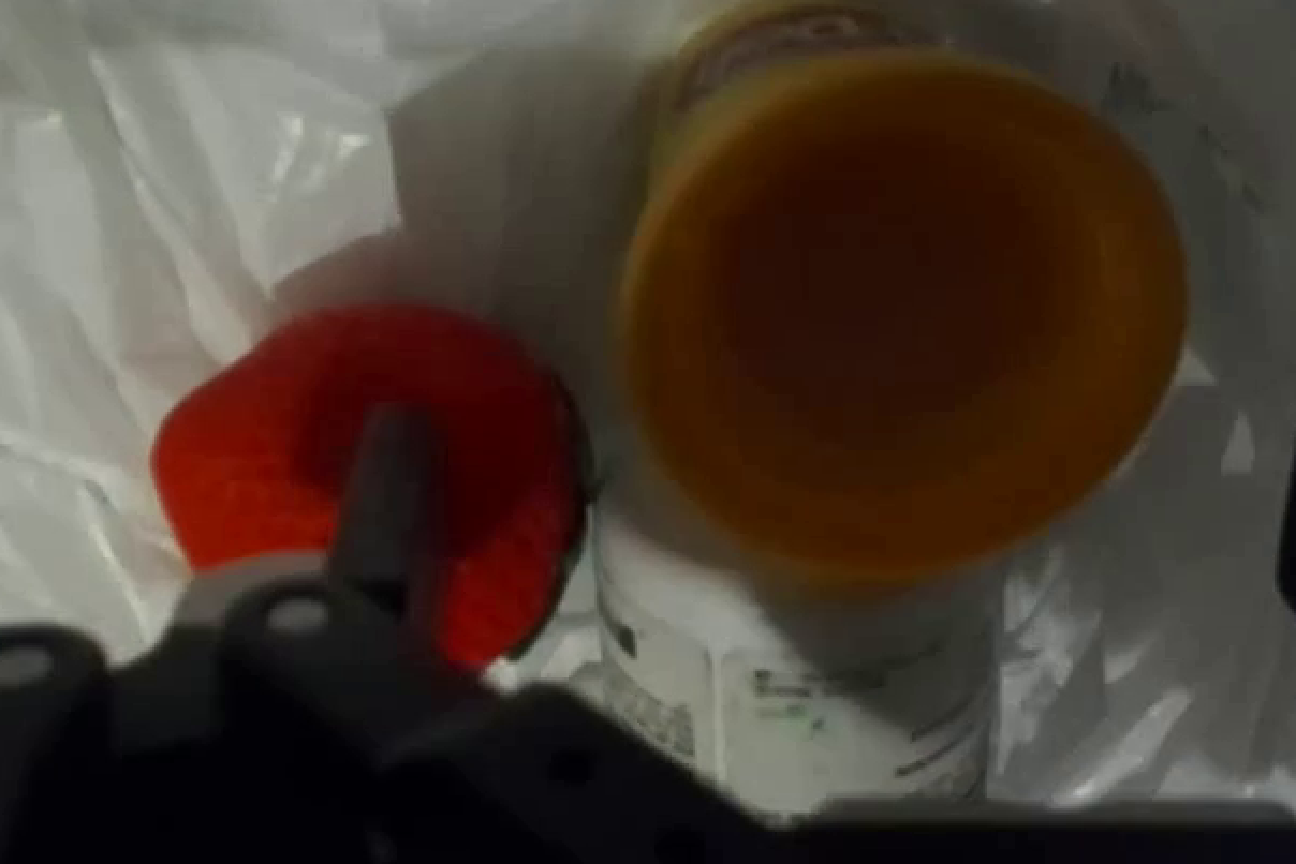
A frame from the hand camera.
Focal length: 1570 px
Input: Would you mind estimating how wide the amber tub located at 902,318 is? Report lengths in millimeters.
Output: 50 millimeters or so.
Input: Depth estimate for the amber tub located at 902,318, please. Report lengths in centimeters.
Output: Roughly 14.1 centimeters from the viewpoint.
